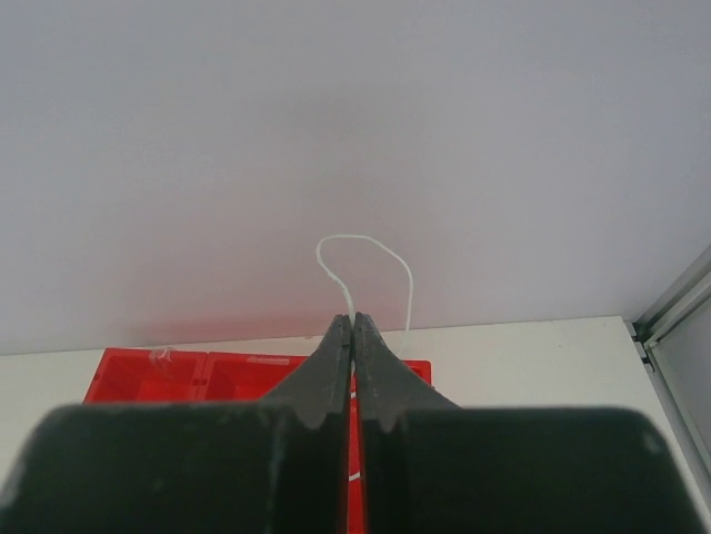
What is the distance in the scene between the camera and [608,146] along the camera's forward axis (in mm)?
335

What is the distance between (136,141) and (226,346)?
311 mm

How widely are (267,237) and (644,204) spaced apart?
0.347 meters

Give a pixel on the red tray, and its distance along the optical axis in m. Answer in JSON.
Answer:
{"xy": [144, 367], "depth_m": 0.488}

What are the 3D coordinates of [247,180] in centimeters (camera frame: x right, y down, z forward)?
(-8.9, -7.5, 35.0)

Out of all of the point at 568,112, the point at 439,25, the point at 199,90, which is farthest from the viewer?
the point at 568,112

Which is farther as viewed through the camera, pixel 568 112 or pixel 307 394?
pixel 568 112

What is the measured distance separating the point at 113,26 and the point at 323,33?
12.2 cm

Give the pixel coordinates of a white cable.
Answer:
(410,292)

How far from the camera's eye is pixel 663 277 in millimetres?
489

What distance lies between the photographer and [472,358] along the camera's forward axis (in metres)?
0.534

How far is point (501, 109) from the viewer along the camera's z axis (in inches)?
12.03

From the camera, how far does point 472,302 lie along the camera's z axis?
1.686 ft

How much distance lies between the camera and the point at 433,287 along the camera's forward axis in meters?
0.486

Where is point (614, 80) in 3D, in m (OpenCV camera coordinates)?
(0.174, -0.130, 0.290)

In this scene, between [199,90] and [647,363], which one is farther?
[647,363]

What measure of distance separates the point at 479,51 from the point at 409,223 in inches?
6.33

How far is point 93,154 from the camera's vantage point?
0.322 m

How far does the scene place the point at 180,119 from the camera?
0.302 m
